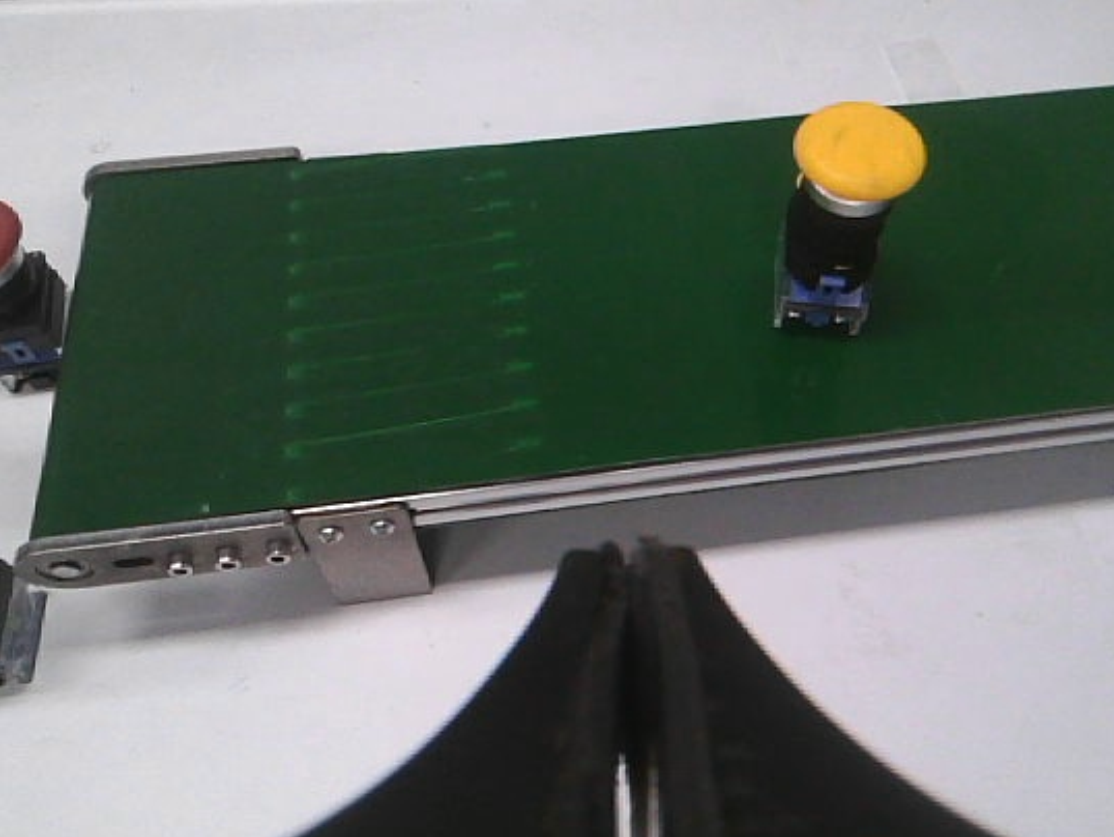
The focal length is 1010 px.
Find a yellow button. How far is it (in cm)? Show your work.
Position in the image: (858, 148)
Endpoints: (794, 151), (924, 151)
Size in pixels = 924 - 794 = 130 px
True size ≈ 3.8 cm
Distance = focal length × true size / size in pixels = 1010 × 3.8 / 130 = 29.5 cm
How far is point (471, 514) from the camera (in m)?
0.329
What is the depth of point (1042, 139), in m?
0.409
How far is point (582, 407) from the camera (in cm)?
33.4
